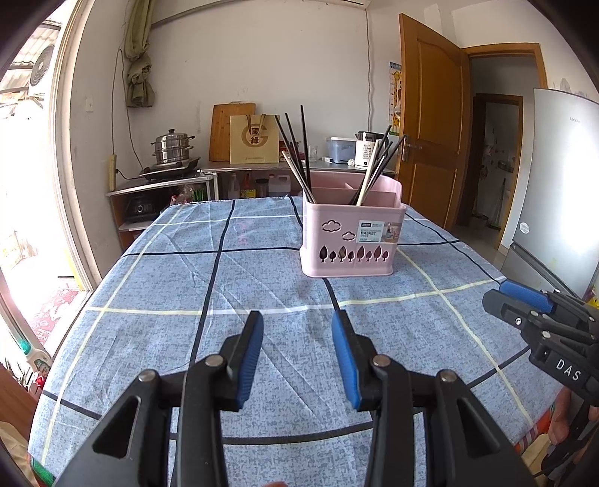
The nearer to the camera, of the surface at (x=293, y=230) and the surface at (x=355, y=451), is the surface at (x=355, y=451).
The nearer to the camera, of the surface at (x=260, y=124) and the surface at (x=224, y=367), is the surface at (x=224, y=367).
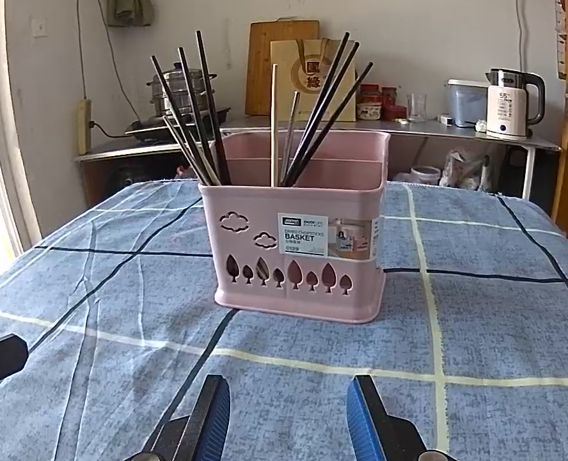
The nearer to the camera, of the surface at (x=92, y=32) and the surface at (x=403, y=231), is the surface at (x=403, y=231).
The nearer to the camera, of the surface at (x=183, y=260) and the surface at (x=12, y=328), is the surface at (x=12, y=328).
